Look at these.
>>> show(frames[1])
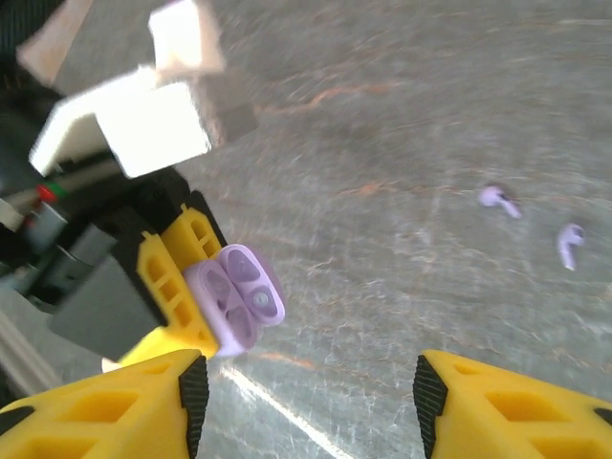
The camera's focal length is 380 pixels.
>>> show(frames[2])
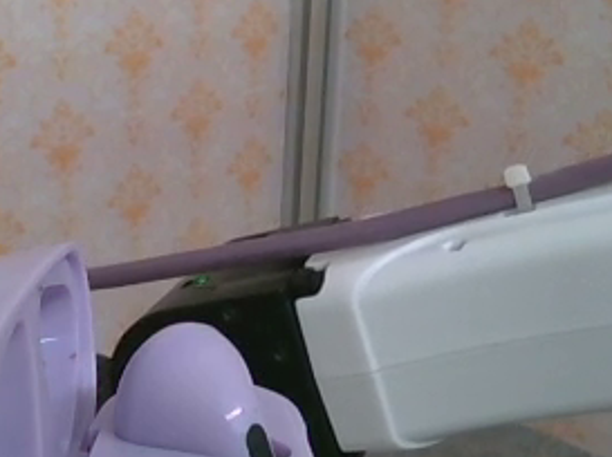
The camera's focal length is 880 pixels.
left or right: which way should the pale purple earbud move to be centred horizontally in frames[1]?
left
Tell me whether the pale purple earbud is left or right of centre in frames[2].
left
